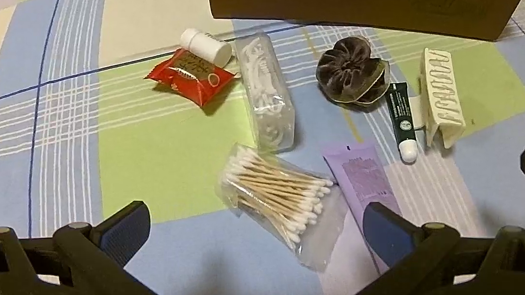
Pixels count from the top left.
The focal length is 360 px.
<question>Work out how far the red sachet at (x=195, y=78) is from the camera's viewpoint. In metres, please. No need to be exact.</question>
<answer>Depth: 0.30 m.</answer>
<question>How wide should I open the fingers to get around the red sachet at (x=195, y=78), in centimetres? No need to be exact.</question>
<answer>Around 4 cm across.</answer>
